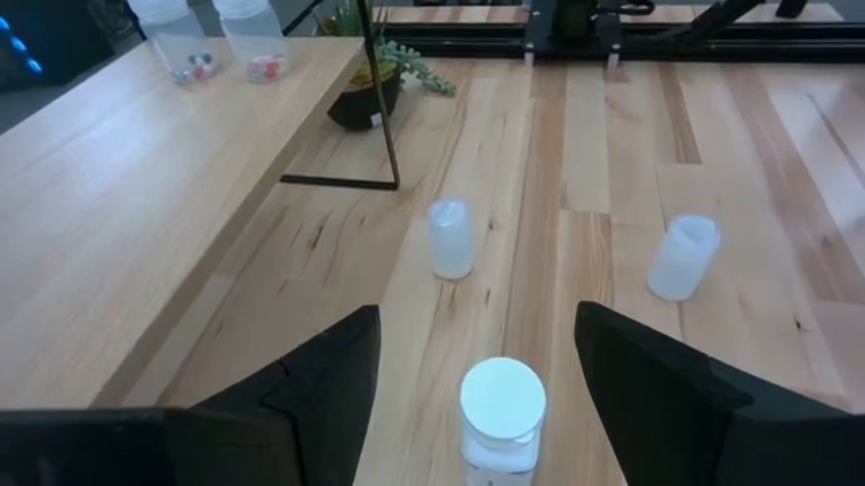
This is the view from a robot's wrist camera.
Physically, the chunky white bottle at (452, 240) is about 6.6 centimetres in length.
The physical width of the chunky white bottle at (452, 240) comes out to 3.1 centimetres.
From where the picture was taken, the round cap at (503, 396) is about 20.1 centimetres away.
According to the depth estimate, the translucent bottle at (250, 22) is 28.1 centimetres from the camera.
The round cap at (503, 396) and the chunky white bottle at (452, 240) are 14.5 centimetres apart.
